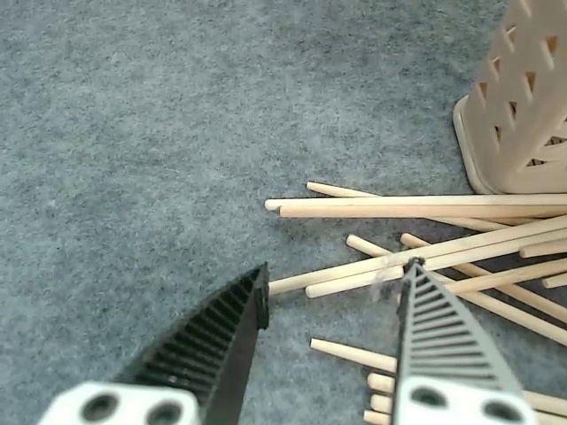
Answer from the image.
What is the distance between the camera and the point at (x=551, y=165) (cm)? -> 16.5 cm
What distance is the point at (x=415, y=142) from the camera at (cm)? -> 21.4 cm
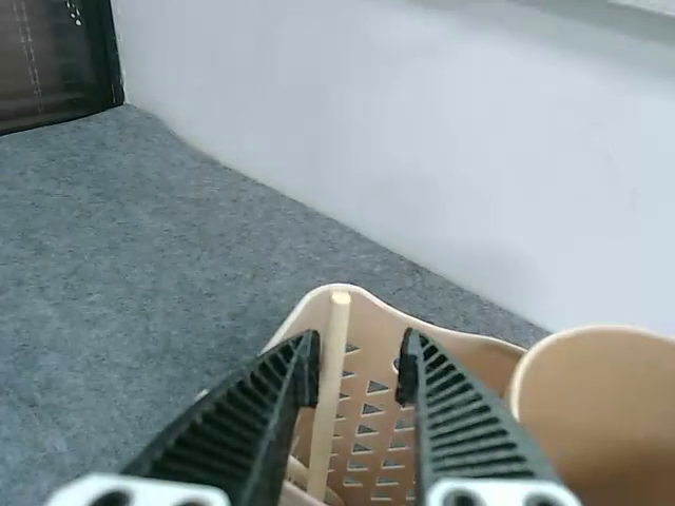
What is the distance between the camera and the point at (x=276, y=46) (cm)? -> 43.5 cm
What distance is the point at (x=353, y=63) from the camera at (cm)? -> 39.6 cm
